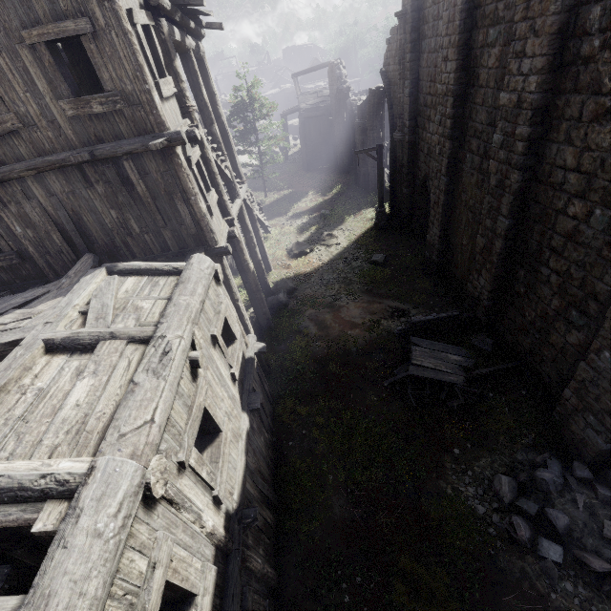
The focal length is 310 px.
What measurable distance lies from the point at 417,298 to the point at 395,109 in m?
11.1

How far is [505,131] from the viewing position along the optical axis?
320 inches

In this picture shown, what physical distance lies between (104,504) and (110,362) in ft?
7.32

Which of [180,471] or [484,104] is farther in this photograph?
[484,104]

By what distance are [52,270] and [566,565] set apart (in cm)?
1390

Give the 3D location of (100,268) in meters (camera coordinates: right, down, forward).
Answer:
(-4.35, -0.78, 6.48)

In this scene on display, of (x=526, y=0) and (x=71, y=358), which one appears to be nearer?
(x=71, y=358)

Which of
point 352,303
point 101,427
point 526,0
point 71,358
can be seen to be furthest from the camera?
point 352,303

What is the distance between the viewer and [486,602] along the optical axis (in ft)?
19.0

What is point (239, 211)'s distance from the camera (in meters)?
12.5

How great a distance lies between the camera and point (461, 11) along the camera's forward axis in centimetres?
930

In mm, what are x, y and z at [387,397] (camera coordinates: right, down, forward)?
(2651, 2992, 9922)

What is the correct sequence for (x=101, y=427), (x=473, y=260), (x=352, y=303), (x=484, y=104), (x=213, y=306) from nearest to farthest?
1. (x=101, y=427)
2. (x=213, y=306)
3. (x=484, y=104)
4. (x=473, y=260)
5. (x=352, y=303)

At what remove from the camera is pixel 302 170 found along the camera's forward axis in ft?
105

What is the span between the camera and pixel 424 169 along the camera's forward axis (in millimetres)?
15148

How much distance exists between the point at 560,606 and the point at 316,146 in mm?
33174

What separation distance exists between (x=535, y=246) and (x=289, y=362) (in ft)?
27.9

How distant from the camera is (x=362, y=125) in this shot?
22.2 metres

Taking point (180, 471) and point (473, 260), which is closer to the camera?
point (180, 471)

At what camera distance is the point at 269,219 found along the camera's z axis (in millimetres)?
23031

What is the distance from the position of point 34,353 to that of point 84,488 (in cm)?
279

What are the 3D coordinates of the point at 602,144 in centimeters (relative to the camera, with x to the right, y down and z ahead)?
(585, -317, 601)

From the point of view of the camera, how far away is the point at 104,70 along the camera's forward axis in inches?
243
